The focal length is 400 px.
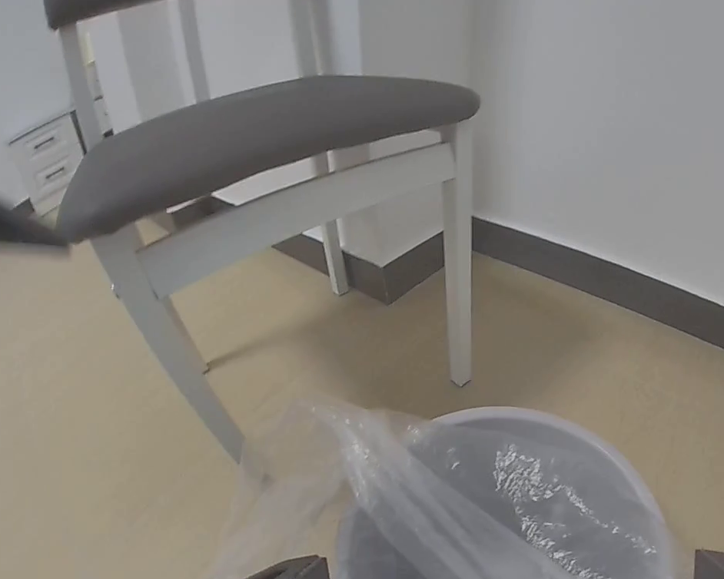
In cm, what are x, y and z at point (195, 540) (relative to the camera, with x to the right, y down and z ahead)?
(-25.5, 32.6, 49.4)

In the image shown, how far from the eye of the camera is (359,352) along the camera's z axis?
73.9 cm

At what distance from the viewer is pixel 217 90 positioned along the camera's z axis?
3.099 feet

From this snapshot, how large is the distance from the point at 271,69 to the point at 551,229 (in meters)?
0.63

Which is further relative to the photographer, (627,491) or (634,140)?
(634,140)

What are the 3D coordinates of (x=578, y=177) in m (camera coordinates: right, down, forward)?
(0.395, -0.231, 0.681)

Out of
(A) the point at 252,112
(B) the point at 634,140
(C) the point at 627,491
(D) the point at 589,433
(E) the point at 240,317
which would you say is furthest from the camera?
(E) the point at 240,317

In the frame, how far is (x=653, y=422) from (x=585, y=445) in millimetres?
363

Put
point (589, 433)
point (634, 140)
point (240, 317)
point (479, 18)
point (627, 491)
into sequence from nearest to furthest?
point (627, 491) < point (589, 433) < point (634, 140) < point (479, 18) < point (240, 317)

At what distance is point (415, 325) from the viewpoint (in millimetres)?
777

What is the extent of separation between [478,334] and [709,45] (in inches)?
24.98

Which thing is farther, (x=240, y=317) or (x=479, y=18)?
(x=240, y=317)

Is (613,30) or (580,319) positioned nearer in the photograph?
(613,30)

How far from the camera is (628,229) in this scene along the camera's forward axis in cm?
64.2

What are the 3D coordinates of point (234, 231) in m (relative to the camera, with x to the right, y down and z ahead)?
(-0.102, -0.047, 0.332)

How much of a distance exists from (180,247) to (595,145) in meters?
0.67

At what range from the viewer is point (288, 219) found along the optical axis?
0.35 metres

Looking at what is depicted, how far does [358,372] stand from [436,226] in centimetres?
37.0

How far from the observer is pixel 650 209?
0.59 metres

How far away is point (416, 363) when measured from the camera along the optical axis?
2.267 feet

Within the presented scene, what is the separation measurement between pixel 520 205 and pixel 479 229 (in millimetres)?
130

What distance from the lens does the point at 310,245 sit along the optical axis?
96.9cm

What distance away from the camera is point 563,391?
0.57 meters
